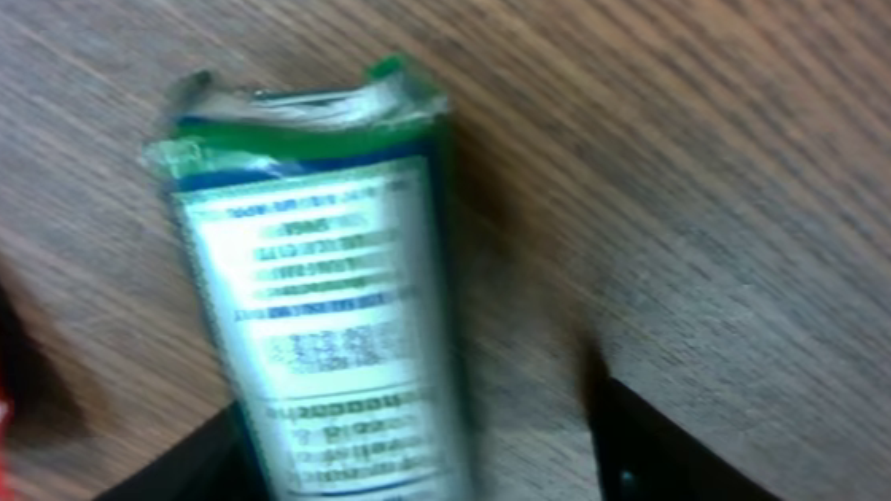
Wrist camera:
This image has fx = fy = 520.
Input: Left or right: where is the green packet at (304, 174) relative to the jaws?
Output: left
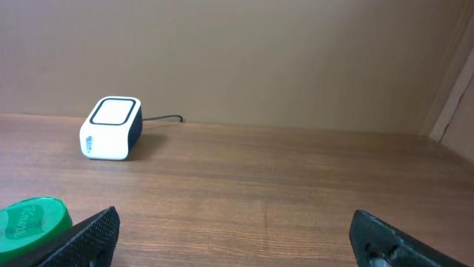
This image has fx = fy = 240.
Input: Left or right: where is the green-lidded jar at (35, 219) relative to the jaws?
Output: left
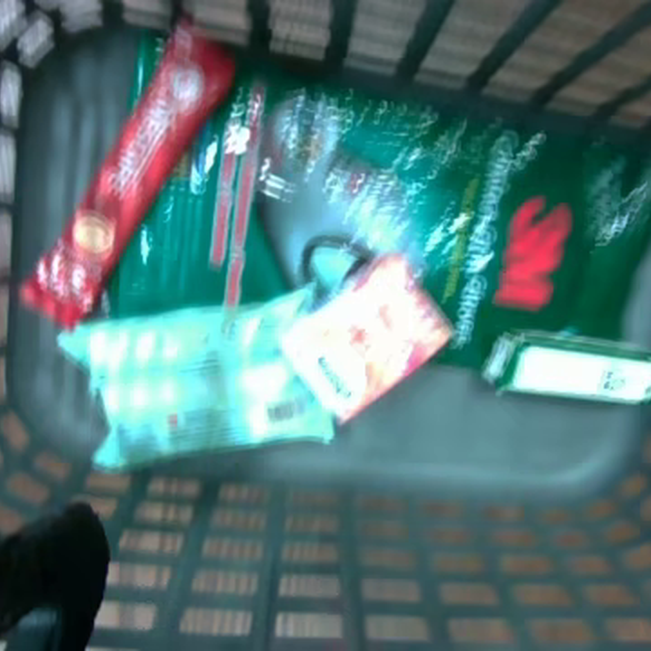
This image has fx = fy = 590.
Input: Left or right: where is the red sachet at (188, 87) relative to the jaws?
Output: left
